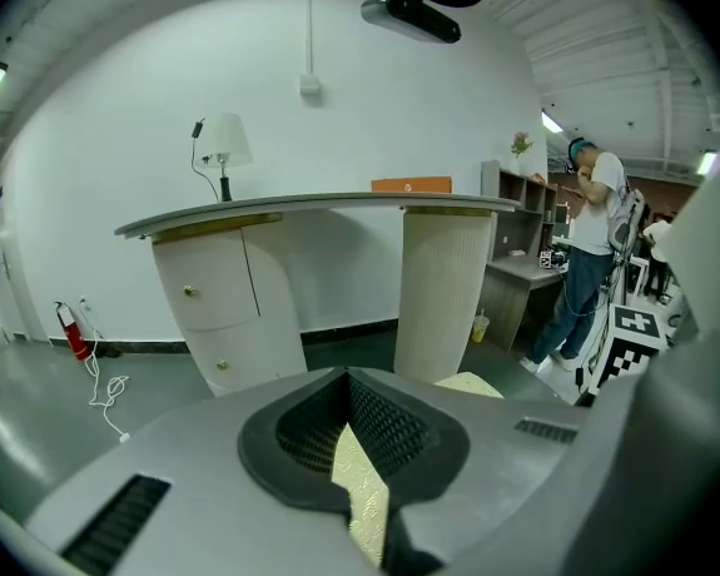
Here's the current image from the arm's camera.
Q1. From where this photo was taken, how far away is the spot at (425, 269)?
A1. roughly 548mm

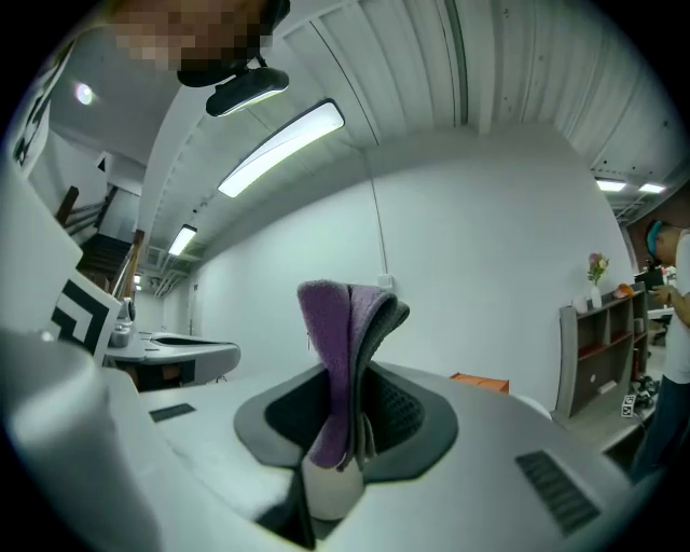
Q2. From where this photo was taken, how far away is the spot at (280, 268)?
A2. roughly 1424mm

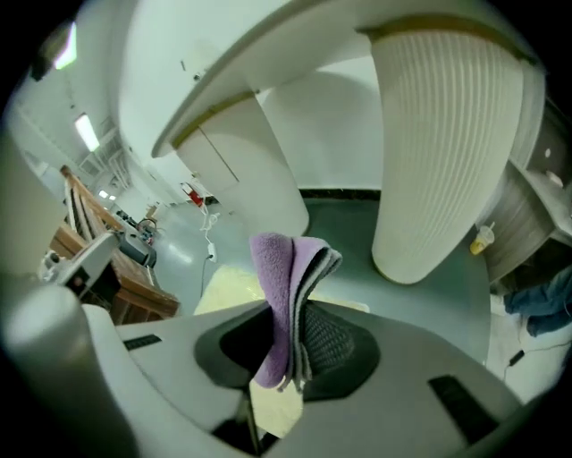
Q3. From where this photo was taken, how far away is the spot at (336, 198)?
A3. roughly 897mm

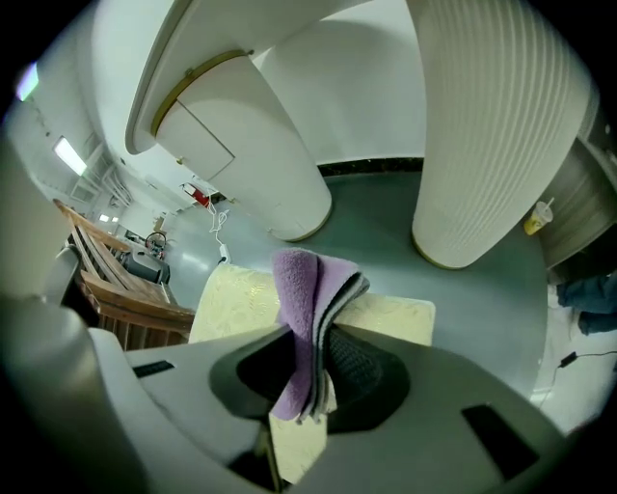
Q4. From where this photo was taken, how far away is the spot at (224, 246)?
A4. roughly 1054mm

